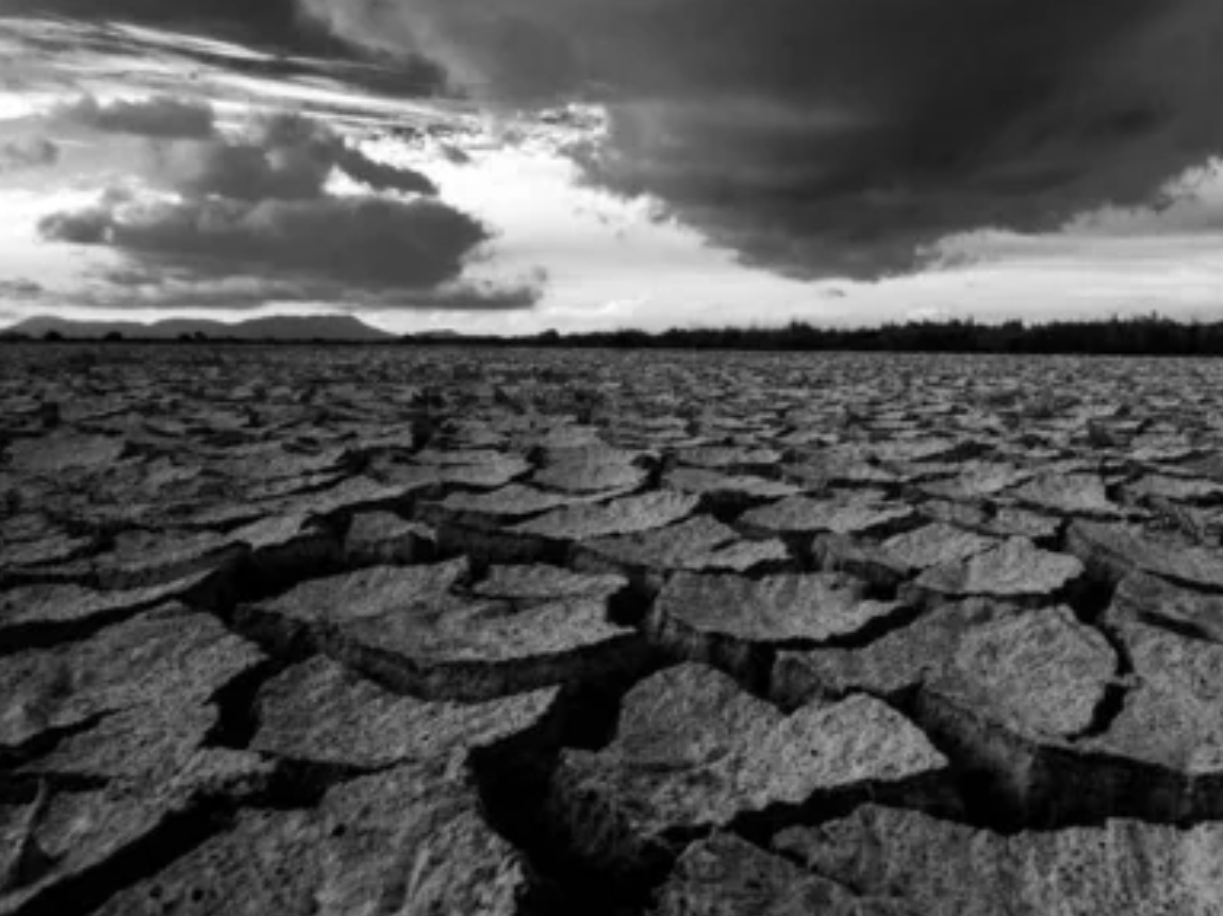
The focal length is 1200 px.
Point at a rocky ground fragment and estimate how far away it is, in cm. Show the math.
Location: (729, 767)
Opposite edges: (554, 789), (930, 745)
Size in pixels = √((930 − 554)² + (789 − 745)²) = 379 px
True size ≈ 20.7 cm
Distance = focal length × true size / size in pixels = 1200 × 20.7 / 379 = 65.5 cm
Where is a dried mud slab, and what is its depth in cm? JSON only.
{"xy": [1128, 722], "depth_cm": 71.3}
